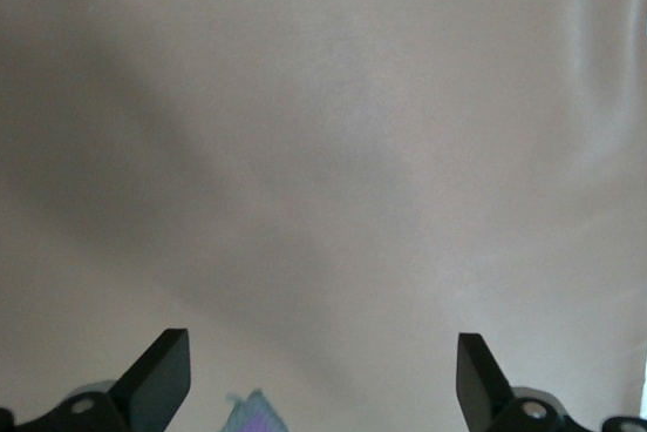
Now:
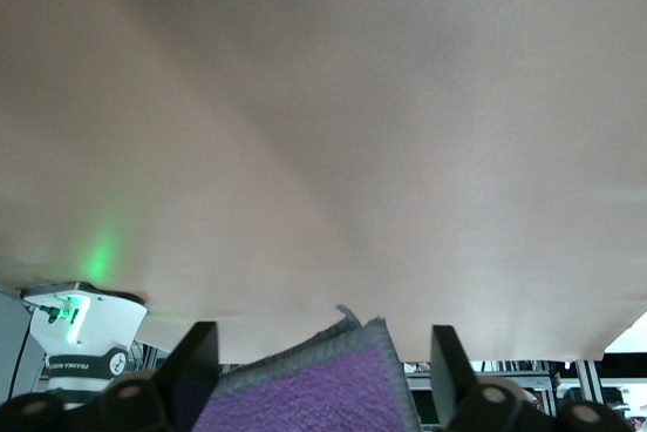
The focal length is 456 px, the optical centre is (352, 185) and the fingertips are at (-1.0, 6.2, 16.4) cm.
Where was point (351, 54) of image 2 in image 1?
[260, 199]
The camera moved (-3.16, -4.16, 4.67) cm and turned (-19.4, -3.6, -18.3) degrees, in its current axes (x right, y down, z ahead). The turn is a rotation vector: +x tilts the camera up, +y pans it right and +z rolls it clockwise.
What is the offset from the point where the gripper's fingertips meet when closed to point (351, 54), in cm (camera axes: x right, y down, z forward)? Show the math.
Match in image 1: (260, 199)
Lens distortion: small
Corrected for the turn = (260, 199) rotated by (19.4, 3.6, 18.3) degrees = (311, 16)
Parallax in x = 311 - 351 = -40 px
Pixels from centre = 311 - 352 = -41 px
Depth = (focal length · move right - pixels from centre · move ahead) / parallax = (456 · (-3.16) - (-41) · 4.67) / (-40) = (-1440.96 - (-191.47)) / (-40) = -1249.49 / (-40) = 31.2 cm
Right of the camera = (x - centre x) · depth / focal length = (351 - 352) · 31.2 / 456 = -0.1 cm
Down from the camera = (y - centre y) · depth / focal length = (54 - 185) · 31.2 / 456 = -9.0 cm
Offset = (right, down, depth) - fingertips = (-0.1, -9.0, 31.2) - (-1.0, 6.2, 16.4) = (0.9, -15.2, 14.8) cm
Between the fingers? no
